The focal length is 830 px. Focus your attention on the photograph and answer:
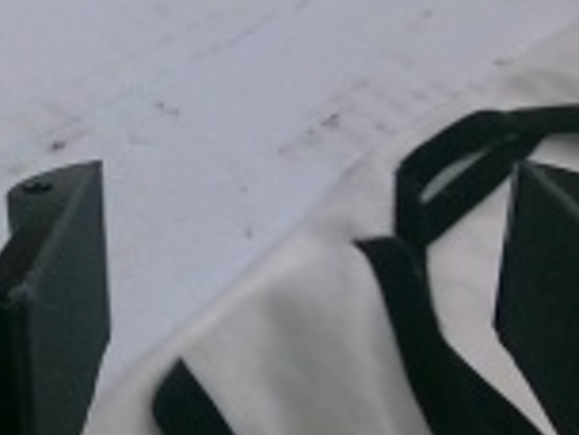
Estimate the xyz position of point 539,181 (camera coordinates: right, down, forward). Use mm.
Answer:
(31, -5, 105)

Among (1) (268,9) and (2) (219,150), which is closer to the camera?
(2) (219,150)

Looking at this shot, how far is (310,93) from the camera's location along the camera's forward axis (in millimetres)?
232

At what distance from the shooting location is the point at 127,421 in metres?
0.142

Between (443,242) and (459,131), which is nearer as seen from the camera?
(443,242)

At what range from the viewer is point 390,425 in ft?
0.514

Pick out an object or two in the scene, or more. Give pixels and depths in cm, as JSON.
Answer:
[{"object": "cloth", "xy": [291, 314], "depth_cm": 16.9}]

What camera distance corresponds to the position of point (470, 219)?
0.215m

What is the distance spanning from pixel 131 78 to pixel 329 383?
10.0cm

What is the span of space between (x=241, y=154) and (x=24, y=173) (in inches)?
2.12

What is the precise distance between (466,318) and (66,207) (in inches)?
4.74

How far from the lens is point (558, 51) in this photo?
287 mm

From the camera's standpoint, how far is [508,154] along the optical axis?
0.232m

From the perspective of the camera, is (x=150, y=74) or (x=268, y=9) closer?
(x=150, y=74)

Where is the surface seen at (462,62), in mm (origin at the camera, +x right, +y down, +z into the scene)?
(55, -49, 267)

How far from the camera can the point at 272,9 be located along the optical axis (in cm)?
25.6

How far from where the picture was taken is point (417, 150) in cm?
22.6

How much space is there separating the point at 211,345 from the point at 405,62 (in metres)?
0.131
